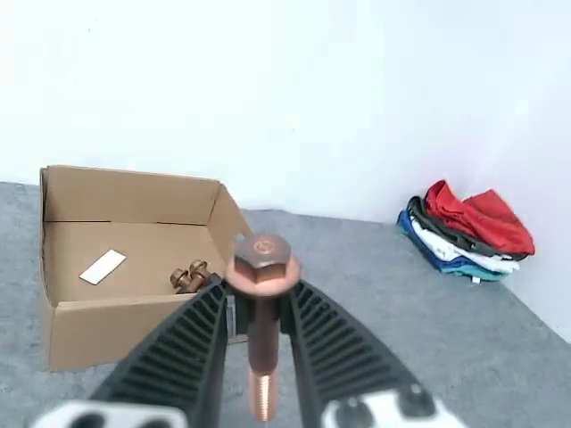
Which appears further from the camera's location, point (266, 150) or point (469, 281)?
point (469, 281)

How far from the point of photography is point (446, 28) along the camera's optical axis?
577 mm

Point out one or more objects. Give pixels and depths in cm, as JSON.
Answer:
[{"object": "copper bolt", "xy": [260, 268], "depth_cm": 11.2}]

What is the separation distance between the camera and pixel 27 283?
1.138 feet

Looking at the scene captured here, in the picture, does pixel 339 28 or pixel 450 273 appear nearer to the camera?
pixel 339 28

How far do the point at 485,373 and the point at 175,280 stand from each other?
15.16 inches

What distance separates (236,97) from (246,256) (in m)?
0.43

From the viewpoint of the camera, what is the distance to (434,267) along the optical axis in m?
0.68

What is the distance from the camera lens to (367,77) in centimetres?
57.0

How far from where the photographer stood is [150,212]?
469mm

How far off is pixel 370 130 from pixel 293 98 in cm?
15.2

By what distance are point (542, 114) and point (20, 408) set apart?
822 mm

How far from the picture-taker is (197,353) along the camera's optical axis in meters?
0.09

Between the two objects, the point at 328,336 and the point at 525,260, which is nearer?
the point at 328,336

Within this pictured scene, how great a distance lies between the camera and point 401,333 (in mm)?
489

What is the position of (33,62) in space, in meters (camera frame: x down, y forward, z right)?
(-0.151, 0.400, -0.249)

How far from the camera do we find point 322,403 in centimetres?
8.0

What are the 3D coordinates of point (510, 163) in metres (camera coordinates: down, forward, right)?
(-0.094, 0.749, 0.420)
